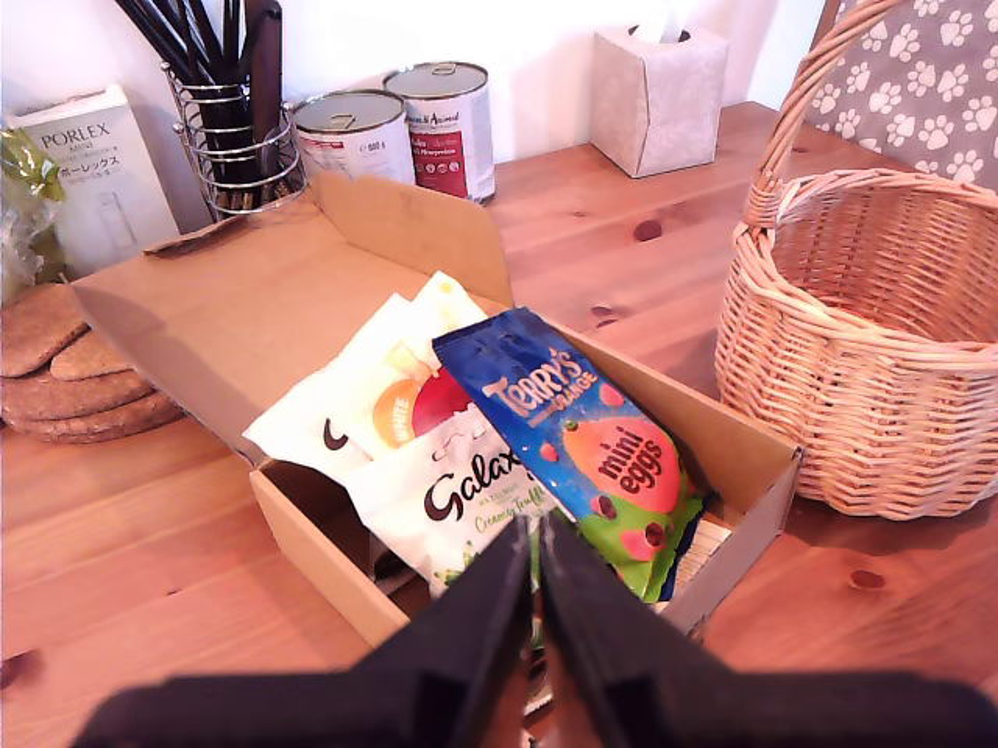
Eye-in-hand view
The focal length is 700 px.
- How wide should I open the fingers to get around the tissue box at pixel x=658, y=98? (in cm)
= 14.8
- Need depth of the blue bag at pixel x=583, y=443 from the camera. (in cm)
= 35.7
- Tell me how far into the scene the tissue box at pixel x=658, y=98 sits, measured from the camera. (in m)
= 0.707
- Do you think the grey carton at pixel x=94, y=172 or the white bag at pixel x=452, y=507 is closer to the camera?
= white bag
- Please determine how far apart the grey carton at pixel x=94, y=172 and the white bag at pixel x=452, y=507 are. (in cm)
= 44.7
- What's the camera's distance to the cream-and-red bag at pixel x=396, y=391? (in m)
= 0.375
